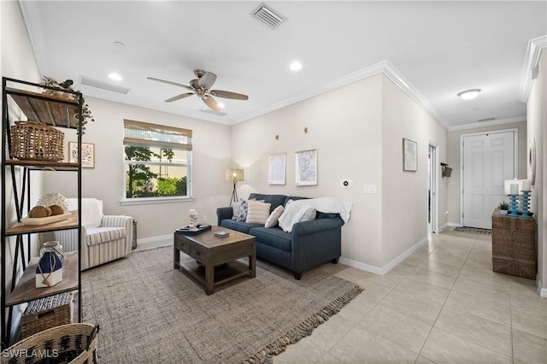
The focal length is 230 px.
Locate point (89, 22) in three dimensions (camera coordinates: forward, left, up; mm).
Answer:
(2217, 1796, 1554)

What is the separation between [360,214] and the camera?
3184 millimetres

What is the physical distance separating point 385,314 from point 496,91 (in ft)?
13.4

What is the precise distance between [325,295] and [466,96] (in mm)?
3902

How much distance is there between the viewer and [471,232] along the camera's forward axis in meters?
5.24

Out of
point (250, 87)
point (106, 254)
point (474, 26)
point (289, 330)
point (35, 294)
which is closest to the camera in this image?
point (35, 294)

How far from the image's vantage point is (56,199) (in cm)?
175

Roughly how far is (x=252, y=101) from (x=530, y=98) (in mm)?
4359

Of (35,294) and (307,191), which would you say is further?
(307,191)

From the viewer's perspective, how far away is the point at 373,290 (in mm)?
2533

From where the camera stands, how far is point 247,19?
214 cm

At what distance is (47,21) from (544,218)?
17.6ft

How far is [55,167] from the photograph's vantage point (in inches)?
65.8

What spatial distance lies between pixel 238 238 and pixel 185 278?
829 mm

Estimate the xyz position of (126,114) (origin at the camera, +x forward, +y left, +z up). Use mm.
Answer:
(4219, 2720, 1245)

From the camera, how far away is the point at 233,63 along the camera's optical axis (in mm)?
2963

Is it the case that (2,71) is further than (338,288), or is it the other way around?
(338,288)

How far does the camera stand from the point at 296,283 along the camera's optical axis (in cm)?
268

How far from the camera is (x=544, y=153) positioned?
2.37 metres

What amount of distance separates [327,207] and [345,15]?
2275 millimetres

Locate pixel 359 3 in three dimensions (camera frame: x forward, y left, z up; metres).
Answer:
(1.95, -0.73, 1.52)

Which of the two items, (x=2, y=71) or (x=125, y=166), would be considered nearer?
(x=2, y=71)

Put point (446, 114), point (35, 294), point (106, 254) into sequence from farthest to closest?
point (446, 114) → point (106, 254) → point (35, 294)
